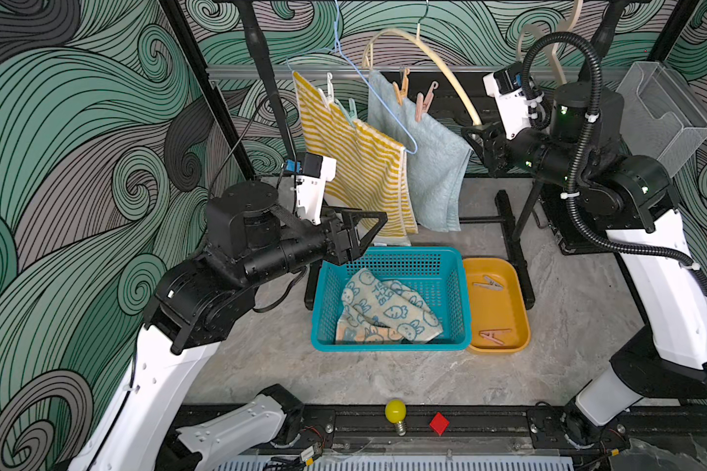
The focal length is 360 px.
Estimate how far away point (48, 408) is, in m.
0.567
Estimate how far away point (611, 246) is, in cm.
38.6
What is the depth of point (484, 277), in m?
0.976
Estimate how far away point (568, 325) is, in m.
0.901
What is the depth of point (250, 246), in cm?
38.2
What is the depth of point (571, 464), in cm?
71.2
